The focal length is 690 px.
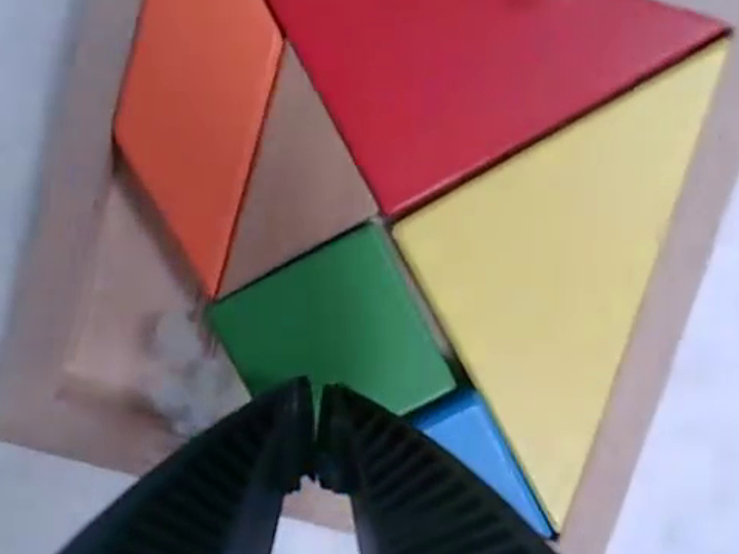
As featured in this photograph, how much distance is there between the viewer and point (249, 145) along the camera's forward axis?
0.12m

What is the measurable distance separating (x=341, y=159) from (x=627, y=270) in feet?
0.18

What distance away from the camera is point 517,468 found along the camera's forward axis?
0.13 m

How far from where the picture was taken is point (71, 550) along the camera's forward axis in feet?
0.28

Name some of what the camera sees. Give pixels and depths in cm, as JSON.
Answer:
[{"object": "square wooden tray", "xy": [53, 329], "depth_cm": 12.5}, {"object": "red triangle", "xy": [462, 53], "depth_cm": 12.1}, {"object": "orange parallelogram", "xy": [195, 99], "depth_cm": 12.0}, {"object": "green square", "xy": [330, 323], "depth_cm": 12.5}, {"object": "yellow triangle", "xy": [570, 250], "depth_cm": 12.5}, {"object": "light blue triangle", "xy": [486, 446], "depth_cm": 12.7}]

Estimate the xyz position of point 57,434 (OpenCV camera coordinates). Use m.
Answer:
(-0.058, 0.029, 0.127)

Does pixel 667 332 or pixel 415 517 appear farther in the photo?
pixel 667 332

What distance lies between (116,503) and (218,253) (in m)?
0.05

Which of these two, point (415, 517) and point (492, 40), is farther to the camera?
point (492, 40)

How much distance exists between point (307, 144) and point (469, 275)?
0.04 meters

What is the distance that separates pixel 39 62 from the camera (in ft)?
0.41

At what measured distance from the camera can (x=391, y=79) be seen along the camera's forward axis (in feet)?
0.40

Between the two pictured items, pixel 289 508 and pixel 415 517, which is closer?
pixel 415 517

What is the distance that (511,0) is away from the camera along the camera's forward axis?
4.75 inches

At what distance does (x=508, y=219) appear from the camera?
124 millimetres

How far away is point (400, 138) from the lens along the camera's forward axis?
122mm

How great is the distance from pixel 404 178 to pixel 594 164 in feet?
0.11

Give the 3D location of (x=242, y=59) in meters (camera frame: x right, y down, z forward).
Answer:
(-0.021, -0.037, 0.120)
